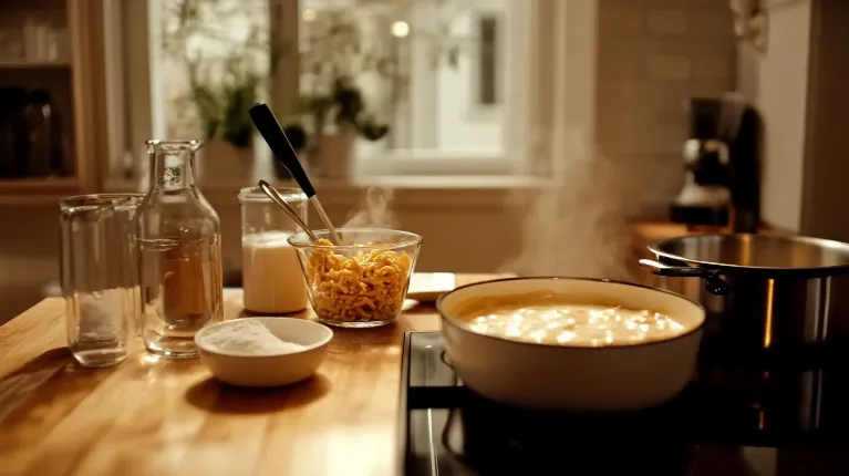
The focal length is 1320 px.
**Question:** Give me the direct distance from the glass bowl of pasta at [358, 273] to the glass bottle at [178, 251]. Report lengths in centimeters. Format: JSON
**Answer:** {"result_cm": 21}

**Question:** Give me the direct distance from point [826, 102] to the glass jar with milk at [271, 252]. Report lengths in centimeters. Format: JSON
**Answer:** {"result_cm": 112}

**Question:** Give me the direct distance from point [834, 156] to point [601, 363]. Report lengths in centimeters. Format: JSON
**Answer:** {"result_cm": 129}

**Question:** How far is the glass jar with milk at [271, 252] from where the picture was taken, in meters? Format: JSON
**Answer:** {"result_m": 1.68}

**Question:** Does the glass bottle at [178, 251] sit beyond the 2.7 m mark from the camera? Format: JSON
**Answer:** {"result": false}

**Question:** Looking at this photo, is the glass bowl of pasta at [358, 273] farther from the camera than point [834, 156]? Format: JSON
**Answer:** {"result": false}

